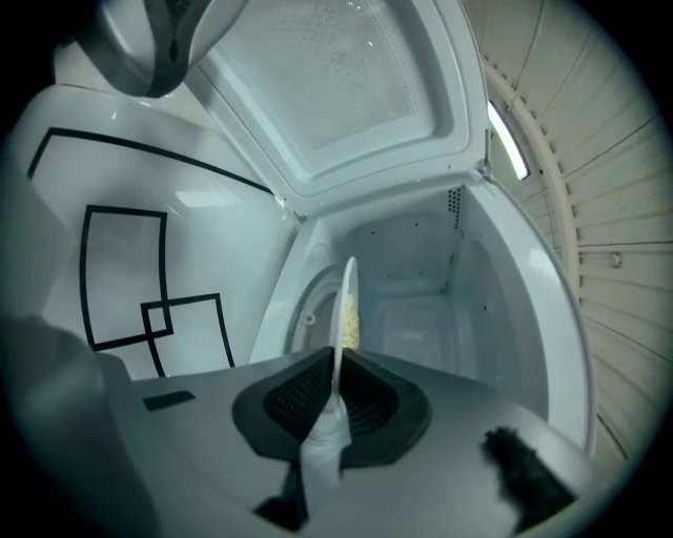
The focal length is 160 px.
is there a microwave here
True or false? true
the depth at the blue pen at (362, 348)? This image doesn't seem to have a blue pen in it.
